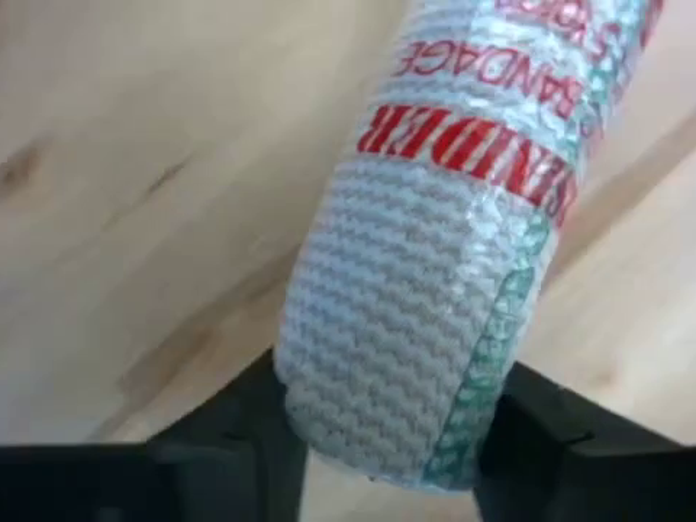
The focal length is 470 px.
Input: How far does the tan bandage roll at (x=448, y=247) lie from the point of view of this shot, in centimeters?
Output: 7.0
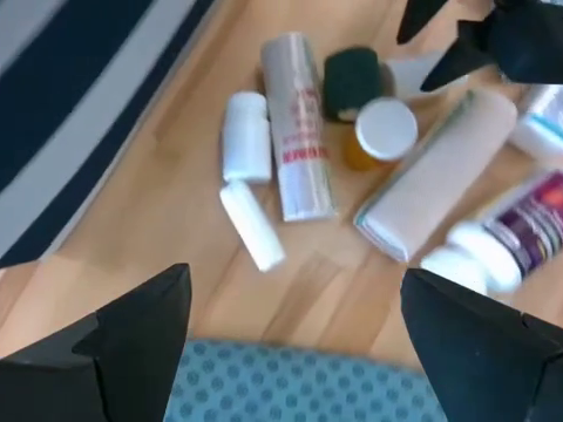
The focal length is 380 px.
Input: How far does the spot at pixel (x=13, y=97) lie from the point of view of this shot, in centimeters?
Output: 13.1
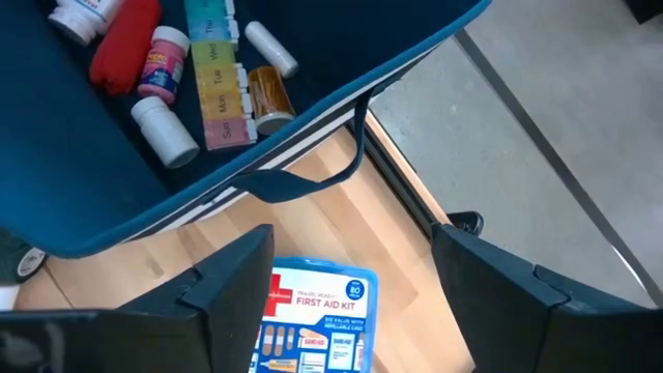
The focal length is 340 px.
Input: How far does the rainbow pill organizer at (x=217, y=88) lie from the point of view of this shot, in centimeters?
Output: 37.7
